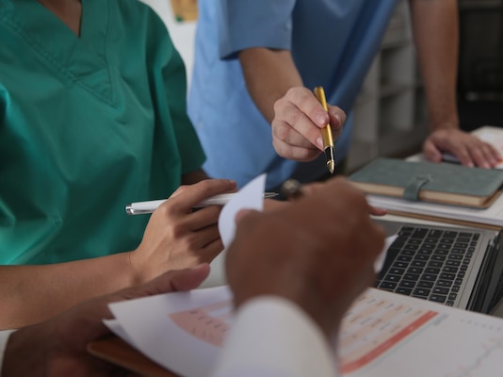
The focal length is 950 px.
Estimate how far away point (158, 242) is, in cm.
80.9
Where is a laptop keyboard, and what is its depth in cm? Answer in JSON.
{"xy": [428, 263], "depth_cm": 88.9}
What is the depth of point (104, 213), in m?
0.931
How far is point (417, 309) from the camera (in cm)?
74.5
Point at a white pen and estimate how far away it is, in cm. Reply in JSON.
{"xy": [202, 204], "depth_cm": 81.3}
